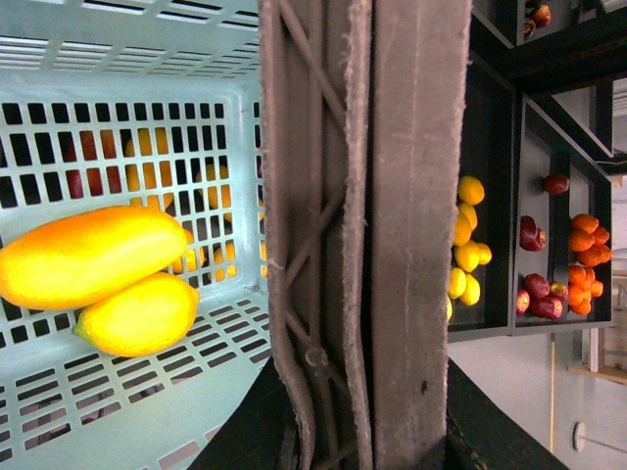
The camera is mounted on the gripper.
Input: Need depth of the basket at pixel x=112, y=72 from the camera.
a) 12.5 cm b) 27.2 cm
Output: b) 27.2 cm
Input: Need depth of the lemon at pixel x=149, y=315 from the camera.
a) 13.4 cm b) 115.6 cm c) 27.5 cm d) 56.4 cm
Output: c) 27.5 cm
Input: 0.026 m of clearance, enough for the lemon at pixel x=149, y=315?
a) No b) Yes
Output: a) No
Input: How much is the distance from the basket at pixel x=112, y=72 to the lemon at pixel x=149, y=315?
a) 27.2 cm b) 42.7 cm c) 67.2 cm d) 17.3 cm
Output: d) 17.3 cm
